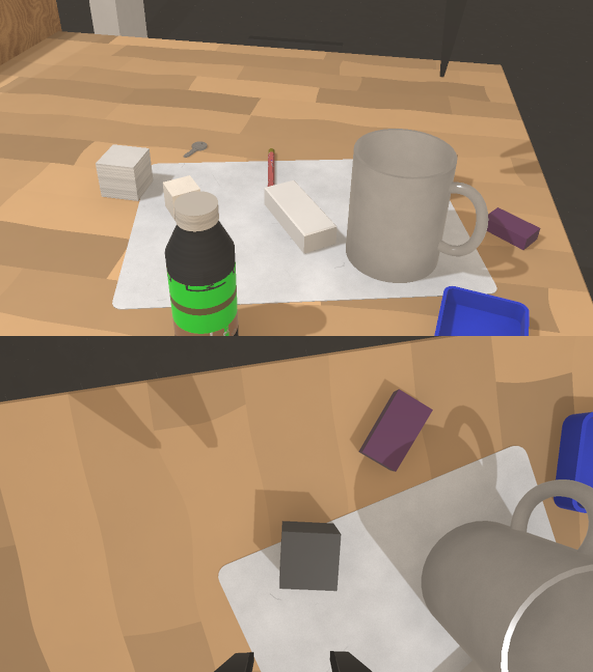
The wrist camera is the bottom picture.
Q1. Starting from the current fingertip position, how should the arm move in the gripper frame to reach the mug?
1) right 11.1 centimeters, up 1.7 centimeters, forward 4.7 centimeters 2) left 11.1 centimeters, up 1.7 centimeters, forward 4.7 centimeters
A1. 1

Q2. Which direction and how far sideways to align the fingertips with the block at 309,556, in cm?
A2. Right 1.2 centimeters.

Q3. how far is the block at 309,556 in front of gripper along the direction its pointing
1) 15.7 centimeters 2) 9.8 centimeters 3) 25.0 centimeters 4) 6.2 centimeters
A3. 2

Q4. How far is the block at 309,556 from the tool's pointing line, up or down, in the wrist camera image, in cm?
A4. Up 1.8 centimeters.

